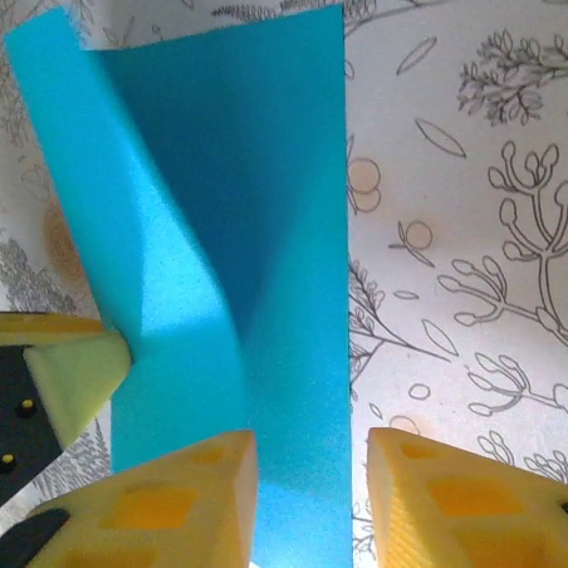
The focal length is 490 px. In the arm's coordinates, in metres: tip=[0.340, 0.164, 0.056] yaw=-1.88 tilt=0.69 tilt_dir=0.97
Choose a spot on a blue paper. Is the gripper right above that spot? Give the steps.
Blue paper: pixel (195, 150)
Where the gripper would land: (416, 367)
Offset right in the picture ≈ -0.072 m
Offset up in the picture ≈ 0.055 m
Picture right, in the arm's axes = (cos(yaw), sin(yaw)) = (cos(-1.88), sin(-1.88)) = (-0.304, -0.953)
Picture up, in the arm's axes = (-sin(yaw), cos(yaw)) = (0.953, -0.304)
Move = offset right × picture right + offset up × picture up = -0.072 × (-0.304, -0.953) + 0.055 × (0.953, -0.304) = (0.074, 0.052) m
Target = tip + move = (0.340, 0.164) + (0.074, 0.052) = (0.414, 0.216) m
Length of the move = √(0.074² + 0.052²) = 0.090 m
Lined up (within 0.02 m)? 0.090 ≥ 0.02, so no
